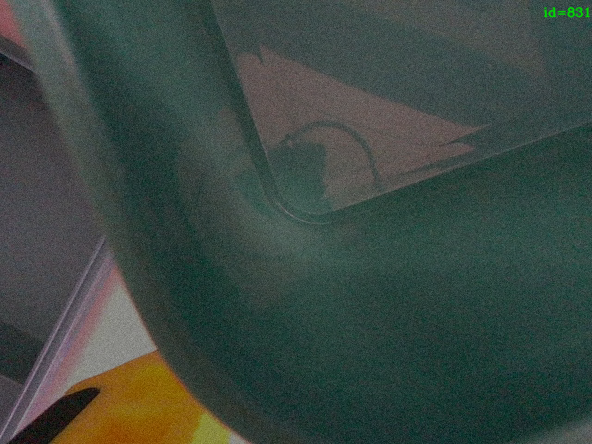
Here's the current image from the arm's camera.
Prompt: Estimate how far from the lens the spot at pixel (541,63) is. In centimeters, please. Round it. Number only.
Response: 14

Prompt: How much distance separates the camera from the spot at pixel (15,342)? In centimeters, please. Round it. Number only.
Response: 15

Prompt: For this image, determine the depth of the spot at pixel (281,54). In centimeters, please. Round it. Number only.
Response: 14

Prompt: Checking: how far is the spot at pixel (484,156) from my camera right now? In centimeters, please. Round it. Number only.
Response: 15

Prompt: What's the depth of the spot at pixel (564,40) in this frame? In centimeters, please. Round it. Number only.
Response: 14

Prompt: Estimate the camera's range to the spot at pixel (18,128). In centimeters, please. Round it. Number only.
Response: 14

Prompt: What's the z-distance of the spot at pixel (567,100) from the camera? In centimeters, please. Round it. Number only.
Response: 14

